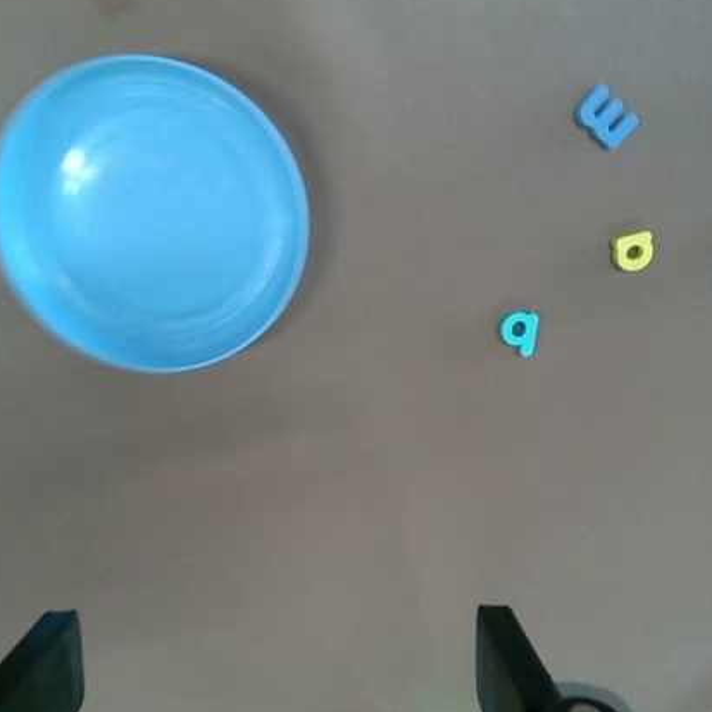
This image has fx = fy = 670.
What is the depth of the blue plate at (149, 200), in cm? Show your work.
True size ≈ 19.7 cm
Edge pixels: (148, 57), (148, 371)
Size in the image = 371 − 57 = 314 px
Depth = focal length × true size ÷ size in the image = 670 × 19.7 ÷ 314 = 42.0 cm
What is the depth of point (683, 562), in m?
0.554
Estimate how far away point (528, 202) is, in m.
0.445
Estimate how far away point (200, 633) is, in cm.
56.8
